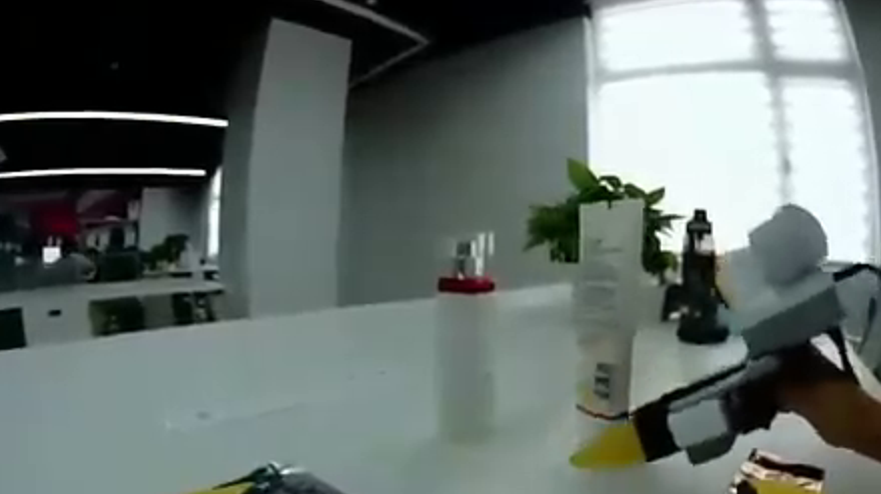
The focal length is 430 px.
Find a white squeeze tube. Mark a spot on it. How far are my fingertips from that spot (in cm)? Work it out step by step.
Where the fingertips would meet: pixel (480, 459), depth ≈ 12.4 cm
White squeeze tube: pixel (609, 277), depth ≈ 27.2 cm
Ahead = object depth - fingertip depth = 27.2 - 12.4 = 14.8 cm
Right of the fingertips ≈ 8.2 cm
Down from the fingertips ≈ -6.3 cm
Straight-line distance = √(ahead² + right² + down²) = √(14.8² + 8.2² + (-6.3)²) = 18.1 cm
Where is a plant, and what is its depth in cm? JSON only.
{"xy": [555, 223], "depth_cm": 100.5}
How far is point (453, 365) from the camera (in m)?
0.33
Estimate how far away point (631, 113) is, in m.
2.23
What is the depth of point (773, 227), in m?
0.19
